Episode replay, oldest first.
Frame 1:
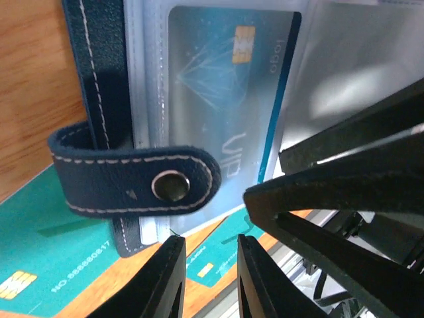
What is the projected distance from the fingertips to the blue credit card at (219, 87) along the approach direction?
1.5 centimeters.

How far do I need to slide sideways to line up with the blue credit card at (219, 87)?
0.2 centimeters to the right.

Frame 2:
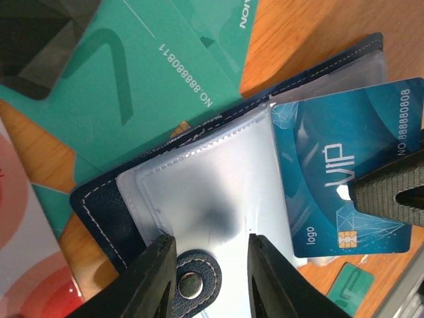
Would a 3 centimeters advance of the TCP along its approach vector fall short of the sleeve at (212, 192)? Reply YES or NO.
NO.

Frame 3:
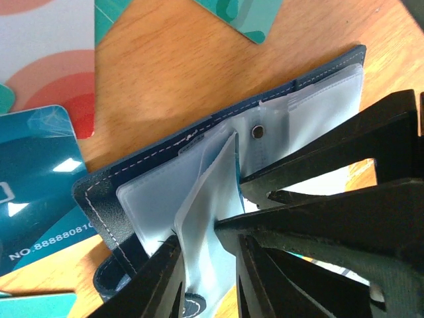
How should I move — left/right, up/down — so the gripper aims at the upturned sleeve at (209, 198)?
0.1 centimeters to the left and 0.9 centimeters up.

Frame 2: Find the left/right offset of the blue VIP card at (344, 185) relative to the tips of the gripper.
5.8 centimeters to the right.

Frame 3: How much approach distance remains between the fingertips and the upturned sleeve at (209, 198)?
1.9 centimeters.

